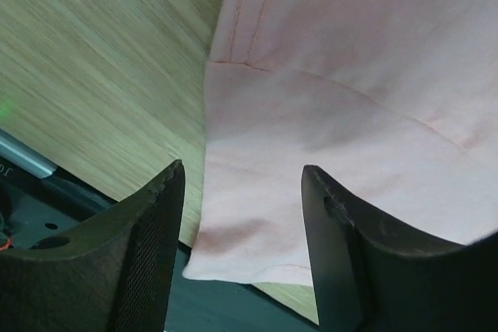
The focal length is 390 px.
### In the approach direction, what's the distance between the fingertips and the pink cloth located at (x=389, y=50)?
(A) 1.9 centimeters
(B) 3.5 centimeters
A

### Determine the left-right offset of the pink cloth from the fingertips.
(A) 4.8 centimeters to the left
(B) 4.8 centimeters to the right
B

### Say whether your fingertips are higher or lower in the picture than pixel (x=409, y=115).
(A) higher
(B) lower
B

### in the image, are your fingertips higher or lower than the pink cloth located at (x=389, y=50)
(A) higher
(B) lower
B

